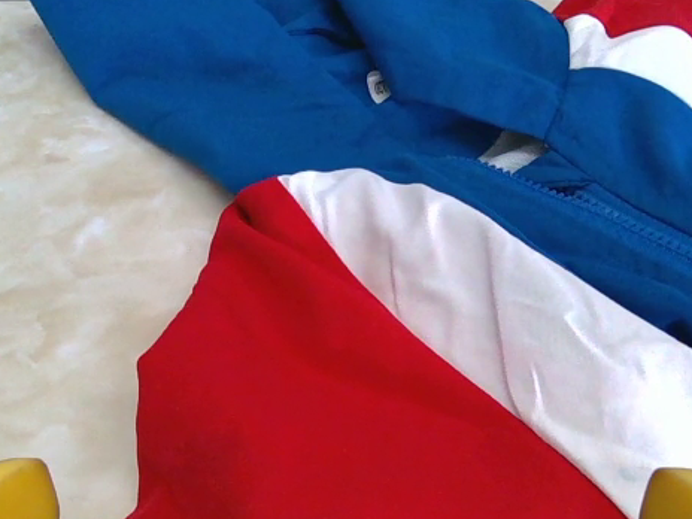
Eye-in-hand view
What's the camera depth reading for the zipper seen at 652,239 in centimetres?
~21.1 cm
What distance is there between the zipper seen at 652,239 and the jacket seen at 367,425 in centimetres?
~13.0 cm
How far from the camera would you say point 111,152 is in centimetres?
~26.7 cm
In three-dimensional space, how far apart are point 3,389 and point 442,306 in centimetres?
~13.9 cm
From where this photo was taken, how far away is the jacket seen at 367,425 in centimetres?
~15.1 cm
